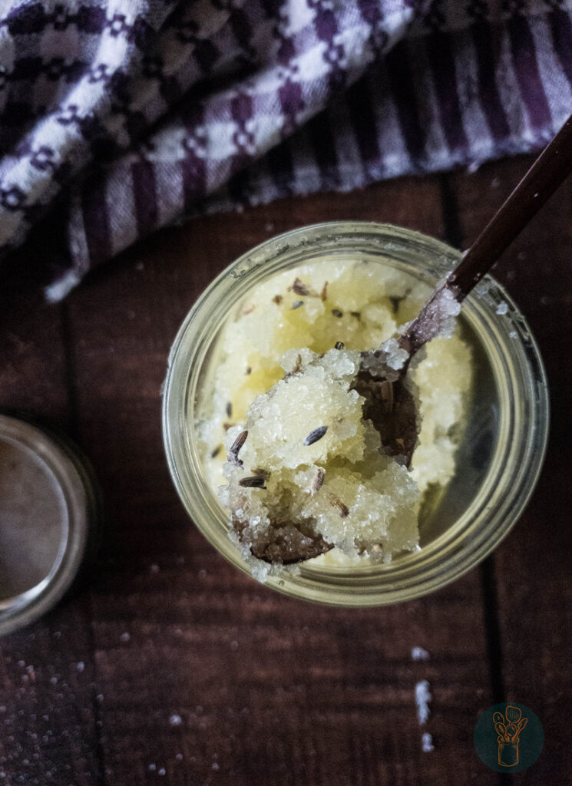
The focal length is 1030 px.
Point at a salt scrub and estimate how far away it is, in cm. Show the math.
Location: (325, 405)
Opposite edges: (320, 561), (334, 262)
Apparent span = sqrt((334 - 320)^2 + (561 - 262)^2) = 299 px
Physical span: about 5.9 cm
Distance = focal length * physical span / apparent span = 1030 * 5.9 / 299 = 20.3 cm
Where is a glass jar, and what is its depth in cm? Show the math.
Location: (480, 448)
Opposite edges: (191, 309), (527, 498)
Apparent span = sqrt((527 - 191)^2 + (498 - 309)^2) = 386 px
Physical span: about 8.2 cm
Distance = focal length * physical span / apparent span = 1030 * 8.2 / 386 = 21.9 cm
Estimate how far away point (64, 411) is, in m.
0.245
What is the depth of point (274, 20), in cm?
23.9
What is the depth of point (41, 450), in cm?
23.6
